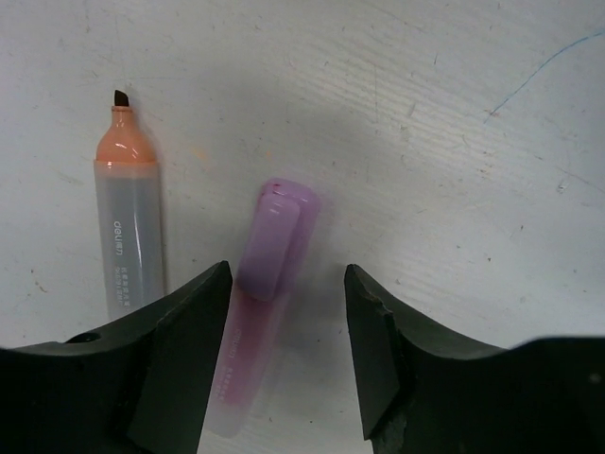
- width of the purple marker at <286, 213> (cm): 2
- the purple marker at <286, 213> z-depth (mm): 139
